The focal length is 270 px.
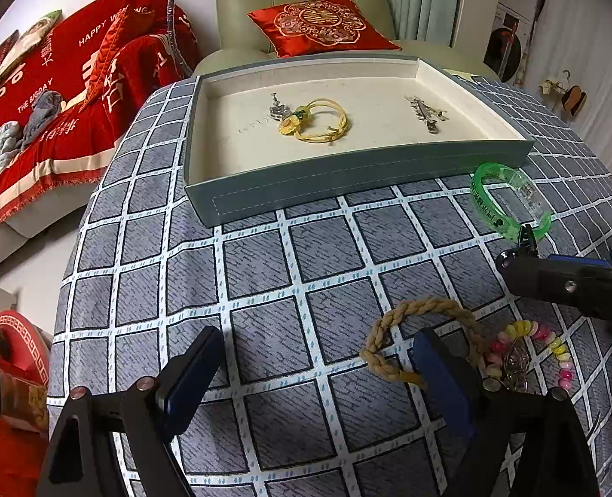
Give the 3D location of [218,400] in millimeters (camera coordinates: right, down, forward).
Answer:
(-40, 69, 101)

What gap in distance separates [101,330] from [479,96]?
0.394m

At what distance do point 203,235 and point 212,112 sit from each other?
160 millimetres

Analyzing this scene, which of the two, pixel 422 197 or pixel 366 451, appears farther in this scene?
pixel 422 197

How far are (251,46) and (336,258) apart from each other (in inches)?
41.18

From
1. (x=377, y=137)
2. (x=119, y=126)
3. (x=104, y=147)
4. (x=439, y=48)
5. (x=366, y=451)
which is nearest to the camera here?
(x=366, y=451)

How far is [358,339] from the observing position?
115mm

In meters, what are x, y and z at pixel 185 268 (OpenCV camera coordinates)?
(-0.069, 0.011, 0.140)

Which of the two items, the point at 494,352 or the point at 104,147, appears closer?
the point at 494,352

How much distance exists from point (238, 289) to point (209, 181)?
0.188 ft

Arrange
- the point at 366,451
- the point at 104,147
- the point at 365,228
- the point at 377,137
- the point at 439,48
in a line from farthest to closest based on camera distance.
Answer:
the point at 439,48, the point at 104,147, the point at 377,137, the point at 365,228, the point at 366,451

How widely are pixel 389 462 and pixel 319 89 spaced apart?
322 millimetres

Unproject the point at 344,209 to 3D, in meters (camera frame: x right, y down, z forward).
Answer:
(0.023, -0.024, 0.160)

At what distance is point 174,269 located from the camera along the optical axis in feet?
0.462

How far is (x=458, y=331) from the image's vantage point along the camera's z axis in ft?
0.372

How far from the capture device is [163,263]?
0.144 meters

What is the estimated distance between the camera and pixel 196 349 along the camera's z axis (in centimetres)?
9.1

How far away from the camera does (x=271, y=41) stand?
2.249 feet

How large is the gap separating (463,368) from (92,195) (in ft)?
0.929

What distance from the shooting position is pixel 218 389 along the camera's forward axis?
0.343ft

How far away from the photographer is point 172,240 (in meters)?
0.152

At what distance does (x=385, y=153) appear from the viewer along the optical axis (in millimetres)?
143
